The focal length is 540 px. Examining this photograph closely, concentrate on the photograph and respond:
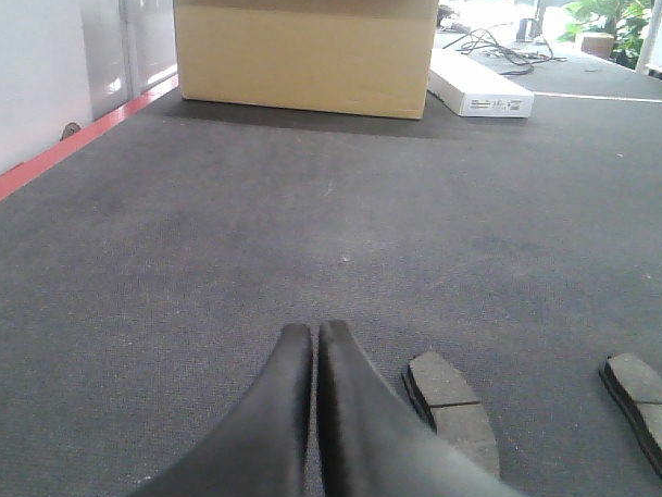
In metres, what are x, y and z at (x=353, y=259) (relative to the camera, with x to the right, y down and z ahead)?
(0.021, 0.010, 0.499)

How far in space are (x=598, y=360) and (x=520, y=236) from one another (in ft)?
0.642

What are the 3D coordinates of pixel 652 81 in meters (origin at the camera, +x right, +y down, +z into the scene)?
(0.918, -0.479, 1.546)

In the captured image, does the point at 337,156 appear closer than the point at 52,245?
No

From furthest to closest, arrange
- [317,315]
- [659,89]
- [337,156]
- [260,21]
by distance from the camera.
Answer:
[659,89] > [260,21] > [337,156] > [317,315]

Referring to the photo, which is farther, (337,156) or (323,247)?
(337,156)

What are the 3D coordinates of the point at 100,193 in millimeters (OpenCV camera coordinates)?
(-261, -63, 598)

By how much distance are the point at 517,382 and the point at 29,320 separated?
0.346m

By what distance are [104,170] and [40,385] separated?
389 millimetres

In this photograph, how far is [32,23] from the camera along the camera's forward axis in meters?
0.700

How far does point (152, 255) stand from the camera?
48.3cm

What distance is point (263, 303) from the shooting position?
1.396 ft

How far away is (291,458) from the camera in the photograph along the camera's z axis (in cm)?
7.3

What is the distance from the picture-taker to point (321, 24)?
0.911 metres

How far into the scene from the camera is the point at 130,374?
0.348m

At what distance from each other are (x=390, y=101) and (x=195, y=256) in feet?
1.970

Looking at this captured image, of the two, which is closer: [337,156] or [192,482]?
[192,482]

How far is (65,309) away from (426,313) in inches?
10.89

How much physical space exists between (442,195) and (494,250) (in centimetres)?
14.5

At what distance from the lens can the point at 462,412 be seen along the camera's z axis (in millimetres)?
321

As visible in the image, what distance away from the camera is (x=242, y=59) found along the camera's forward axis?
0.950 metres

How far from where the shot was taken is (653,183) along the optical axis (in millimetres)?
749

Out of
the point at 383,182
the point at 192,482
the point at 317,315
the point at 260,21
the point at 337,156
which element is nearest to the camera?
the point at 192,482
